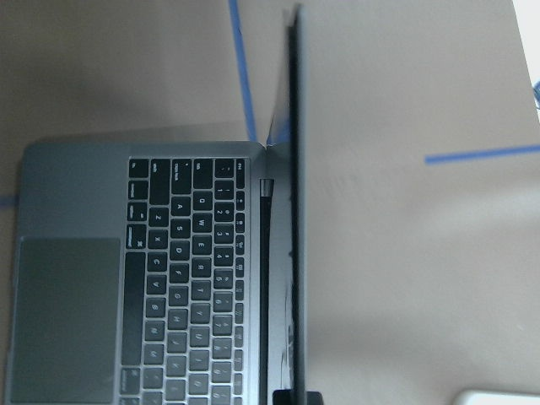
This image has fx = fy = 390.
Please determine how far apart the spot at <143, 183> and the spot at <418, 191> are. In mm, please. 308 mm
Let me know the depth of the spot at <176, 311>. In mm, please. 321 mm
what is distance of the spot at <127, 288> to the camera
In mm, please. 322 mm
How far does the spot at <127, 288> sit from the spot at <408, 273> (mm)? 297 mm
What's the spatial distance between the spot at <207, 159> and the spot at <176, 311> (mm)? 130 mm
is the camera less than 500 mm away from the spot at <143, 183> yes
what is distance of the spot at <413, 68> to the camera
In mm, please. 480 mm
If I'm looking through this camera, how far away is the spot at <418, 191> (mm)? 459 mm
